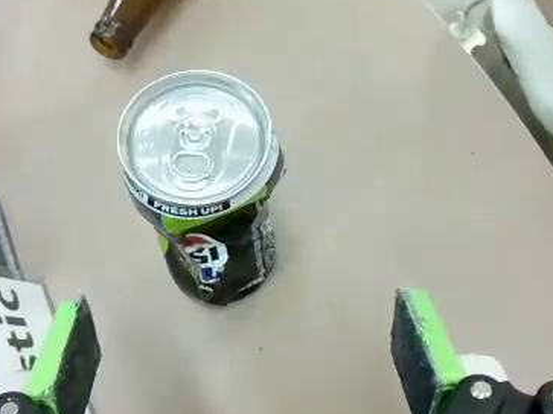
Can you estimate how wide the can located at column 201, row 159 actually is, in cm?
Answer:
That'd be about 5.3 cm.
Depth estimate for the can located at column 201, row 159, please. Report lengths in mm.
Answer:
Close to 184 mm.
